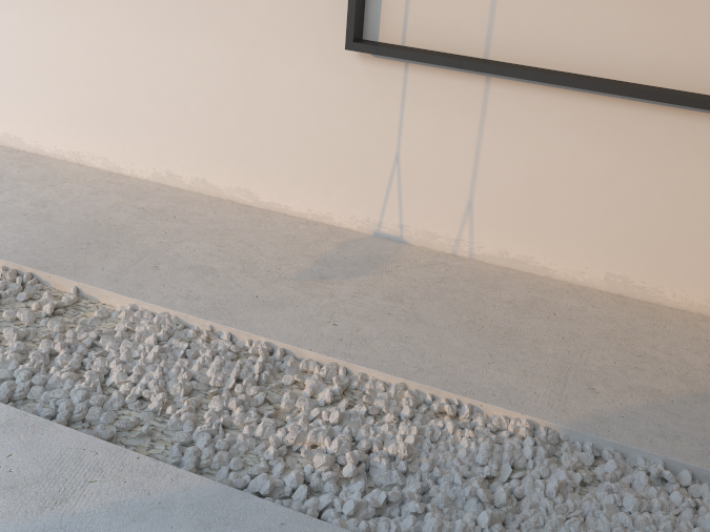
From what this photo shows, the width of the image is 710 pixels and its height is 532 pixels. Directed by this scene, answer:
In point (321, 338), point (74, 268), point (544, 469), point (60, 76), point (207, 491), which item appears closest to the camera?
point (207, 491)

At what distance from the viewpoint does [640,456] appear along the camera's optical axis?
104 inches

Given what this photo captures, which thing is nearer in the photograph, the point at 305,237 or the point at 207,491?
the point at 207,491

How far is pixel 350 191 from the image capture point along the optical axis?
159 inches

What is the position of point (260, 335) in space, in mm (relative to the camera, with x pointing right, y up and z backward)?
(-318, -234, -3110)

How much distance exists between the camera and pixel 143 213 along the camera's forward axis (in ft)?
13.4

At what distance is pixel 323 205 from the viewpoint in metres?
4.11

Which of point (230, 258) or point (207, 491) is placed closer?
point (207, 491)

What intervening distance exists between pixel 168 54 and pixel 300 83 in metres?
0.65

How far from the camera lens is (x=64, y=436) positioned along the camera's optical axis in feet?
7.80

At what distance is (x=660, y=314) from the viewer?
3507mm

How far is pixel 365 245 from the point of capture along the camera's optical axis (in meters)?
3.93

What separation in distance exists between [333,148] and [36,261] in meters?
1.30

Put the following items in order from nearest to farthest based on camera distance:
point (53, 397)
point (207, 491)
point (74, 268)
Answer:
1. point (207, 491)
2. point (53, 397)
3. point (74, 268)

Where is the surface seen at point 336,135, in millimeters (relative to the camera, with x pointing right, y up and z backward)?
(-79, 536, -3971)

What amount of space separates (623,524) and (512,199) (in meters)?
1.66

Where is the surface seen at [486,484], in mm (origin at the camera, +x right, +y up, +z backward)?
(361, -595, -2495)

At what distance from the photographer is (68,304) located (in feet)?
10.9

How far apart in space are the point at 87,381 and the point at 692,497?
5.88ft

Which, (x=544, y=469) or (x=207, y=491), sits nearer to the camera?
(x=207, y=491)

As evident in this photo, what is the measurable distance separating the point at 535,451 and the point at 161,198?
2309 mm

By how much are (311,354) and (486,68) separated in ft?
4.13

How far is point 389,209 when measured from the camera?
3973 mm
